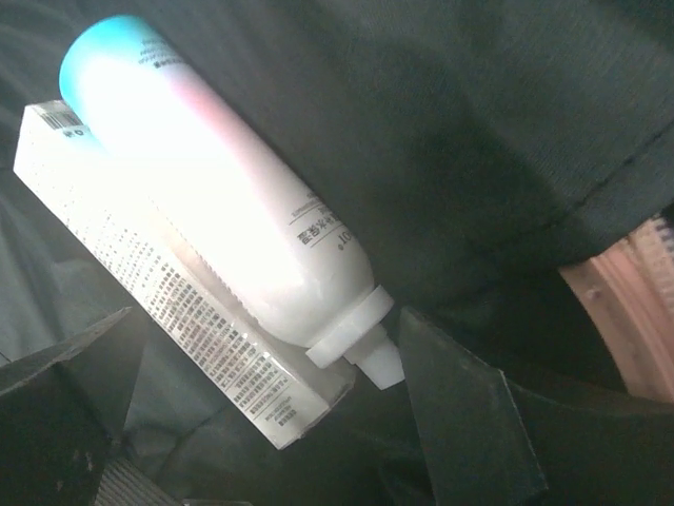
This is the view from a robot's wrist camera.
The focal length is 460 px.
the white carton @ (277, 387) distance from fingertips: 1 inch
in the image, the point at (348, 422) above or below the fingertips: below
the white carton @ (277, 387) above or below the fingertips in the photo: below
